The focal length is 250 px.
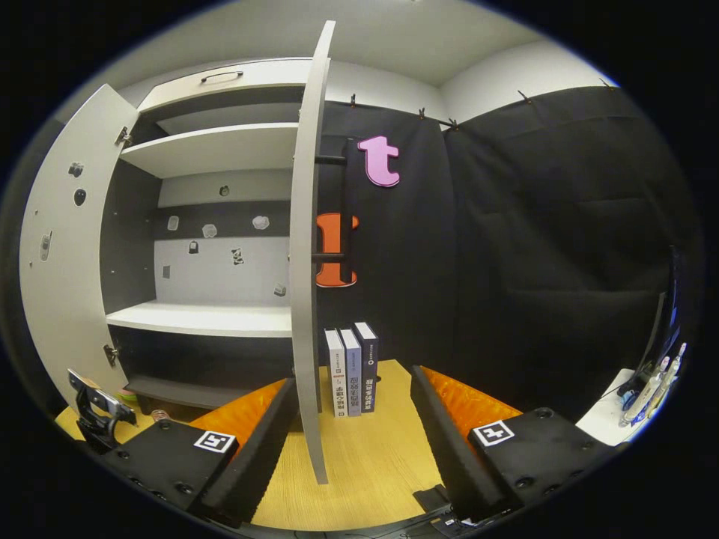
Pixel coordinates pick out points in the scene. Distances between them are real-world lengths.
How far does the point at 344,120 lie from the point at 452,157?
0.55 m

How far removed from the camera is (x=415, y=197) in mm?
912

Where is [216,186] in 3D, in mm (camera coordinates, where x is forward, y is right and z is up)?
(510, -374, 252)

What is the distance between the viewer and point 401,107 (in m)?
1.08

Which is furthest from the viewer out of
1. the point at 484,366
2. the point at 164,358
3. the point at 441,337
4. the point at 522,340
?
the point at 441,337

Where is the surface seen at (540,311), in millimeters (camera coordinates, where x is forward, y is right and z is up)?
(625, 615, -156)

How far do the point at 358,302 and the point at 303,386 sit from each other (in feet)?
2.31

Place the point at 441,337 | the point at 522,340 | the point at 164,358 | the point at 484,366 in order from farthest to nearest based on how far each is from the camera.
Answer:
the point at 441,337 → the point at 484,366 → the point at 522,340 → the point at 164,358

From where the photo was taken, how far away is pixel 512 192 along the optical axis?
2.408 ft

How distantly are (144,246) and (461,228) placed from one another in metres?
1.13

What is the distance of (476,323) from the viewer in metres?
0.84

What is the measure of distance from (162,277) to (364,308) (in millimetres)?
673

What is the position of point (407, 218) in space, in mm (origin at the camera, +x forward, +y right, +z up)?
(899, 190, 224)

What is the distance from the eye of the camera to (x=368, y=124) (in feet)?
2.90

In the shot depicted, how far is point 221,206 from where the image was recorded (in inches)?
20.37

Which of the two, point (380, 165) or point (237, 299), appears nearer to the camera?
point (237, 299)

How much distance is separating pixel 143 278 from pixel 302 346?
579mm

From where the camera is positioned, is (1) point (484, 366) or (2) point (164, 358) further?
(1) point (484, 366)

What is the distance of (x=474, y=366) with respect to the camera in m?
0.81

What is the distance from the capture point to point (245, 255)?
1.762ft

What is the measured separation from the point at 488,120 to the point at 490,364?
1192 millimetres

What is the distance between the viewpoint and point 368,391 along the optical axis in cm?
48.8
